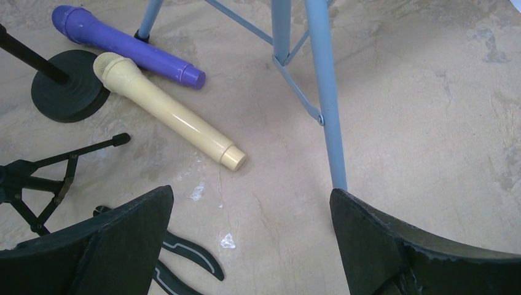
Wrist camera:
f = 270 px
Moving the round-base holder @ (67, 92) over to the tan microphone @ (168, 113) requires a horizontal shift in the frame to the right.
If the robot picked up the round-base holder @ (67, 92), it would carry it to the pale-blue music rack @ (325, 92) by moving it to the right in the frame.
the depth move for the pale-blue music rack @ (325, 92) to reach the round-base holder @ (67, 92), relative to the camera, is farther
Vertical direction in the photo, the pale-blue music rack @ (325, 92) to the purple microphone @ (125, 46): up.
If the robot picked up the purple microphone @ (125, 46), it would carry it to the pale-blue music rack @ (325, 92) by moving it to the right in the frame.
